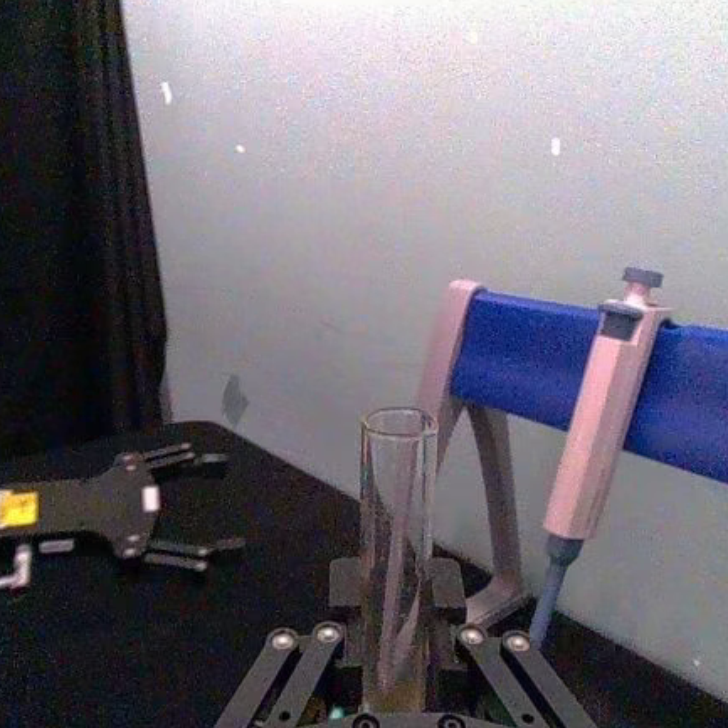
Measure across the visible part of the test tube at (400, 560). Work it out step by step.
True size ≈ 1.4 cm
Edge pixels: (362, 559), (427, 561)
Apparent size = √((427 − 362)² + (561 − 559)²) = 65 px
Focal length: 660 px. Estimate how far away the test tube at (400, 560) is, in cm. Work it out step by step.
Depth = focal length × true size / apparent size = 660 × 1.4 / 65 = 14.2 cm
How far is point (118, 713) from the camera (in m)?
0.422
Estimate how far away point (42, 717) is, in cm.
41.8
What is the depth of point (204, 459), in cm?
46.5
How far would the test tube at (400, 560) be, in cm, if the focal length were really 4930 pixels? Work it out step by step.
Depth = focal length × true size / apparent size = 4930 × 1.4 / 65 = 106.2 cm
